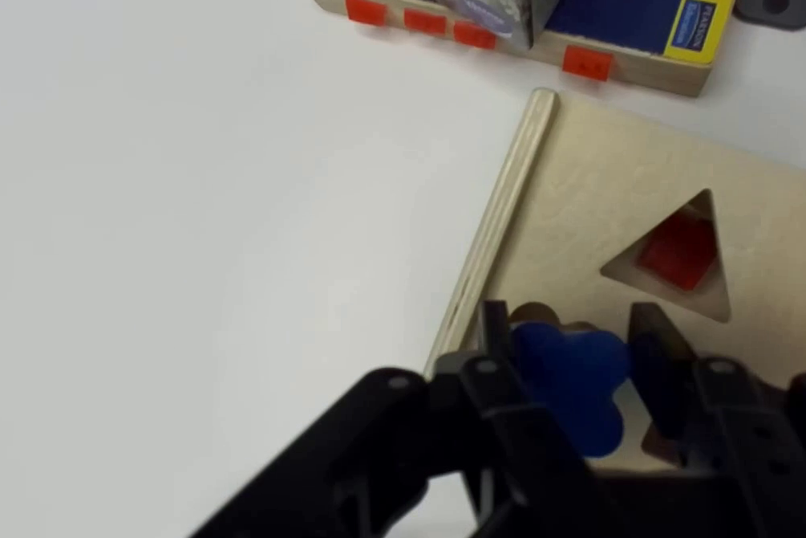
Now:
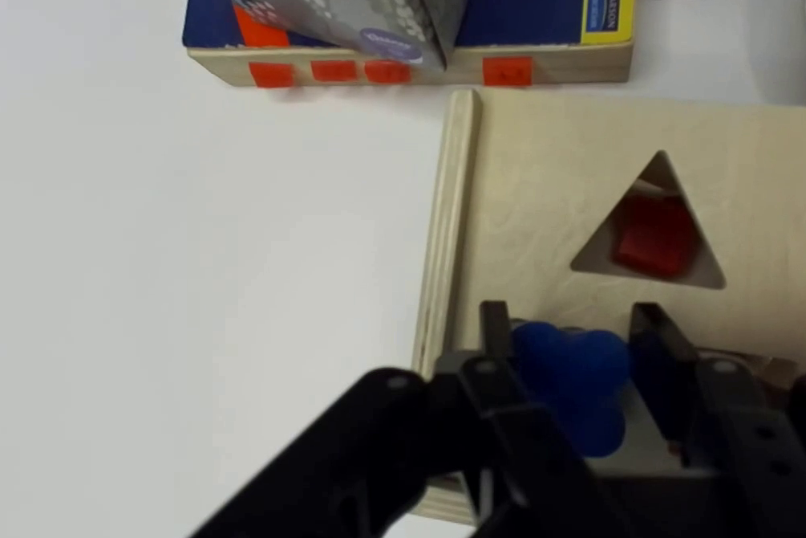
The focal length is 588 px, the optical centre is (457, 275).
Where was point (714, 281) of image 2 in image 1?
[722, 313]
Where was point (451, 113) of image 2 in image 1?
[530, 109]
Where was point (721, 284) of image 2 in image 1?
[726, 319]
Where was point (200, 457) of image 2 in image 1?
[226, 344]
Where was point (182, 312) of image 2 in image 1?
[235, 211]
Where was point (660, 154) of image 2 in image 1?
[706, 192]
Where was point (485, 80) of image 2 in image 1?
[564, 65]
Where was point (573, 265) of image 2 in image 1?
[603, 270]
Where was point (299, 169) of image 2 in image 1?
[370, 105]
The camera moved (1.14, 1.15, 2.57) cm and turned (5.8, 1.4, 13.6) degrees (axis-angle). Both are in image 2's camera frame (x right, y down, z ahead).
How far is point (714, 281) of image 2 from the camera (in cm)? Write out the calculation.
Match in image 1: (722, 313)
Lens distortion: small
Without the rotation = (722, 313) rotated by (-5.8, -1.4, -13.6) degrees = (715, 310)
Disparity in y = 310 - 281 = 29 px
Pixels from centre = 310 - 275 = 35 px
Depth = (focal length * move down - pixels from centre * move ahead) / disparity = (588 * 1.15 - 35 * 2.57) / 29 = (676.2 - 89.95) / 29 = 586.25 / 29 = 20.2 cm
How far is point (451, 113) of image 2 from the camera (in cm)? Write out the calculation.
Match in image 1: (530, 109)
Lens distortion: small
Without the rotation = (530, 109) rotated by (-5.8, -1.4, -13.6) degrees = (481, 161)
Disparity in y = 161 - 113 = 48 px
Pixels from centre = 161 - 275 = -114 px
Depth = (focal length * move down - pixels from centre * move ahead) / disparity = (588 * 1.15 - (-114) * 2.57) / 48 = (676.2 - (-292.98)) / 48 = 969.18 / 48 = 20.2 cm
